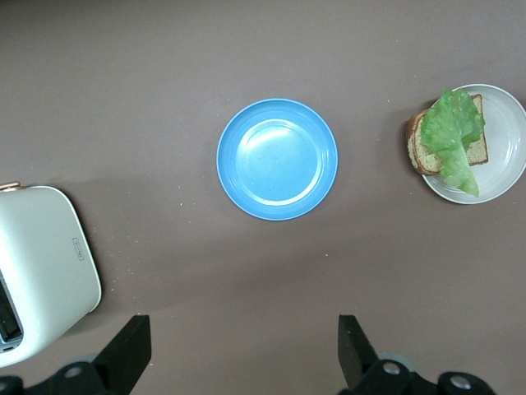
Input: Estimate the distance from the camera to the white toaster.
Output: 42.8 centimeters
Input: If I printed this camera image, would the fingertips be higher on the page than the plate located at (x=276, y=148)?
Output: no
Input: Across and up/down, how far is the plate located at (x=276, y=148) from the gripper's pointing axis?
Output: 2.8 centimeters to the right, 11.7 centimeters up
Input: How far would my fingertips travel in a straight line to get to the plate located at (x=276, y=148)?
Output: 39.9 centimeters
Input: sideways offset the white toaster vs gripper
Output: 28.2 centimeters to the left
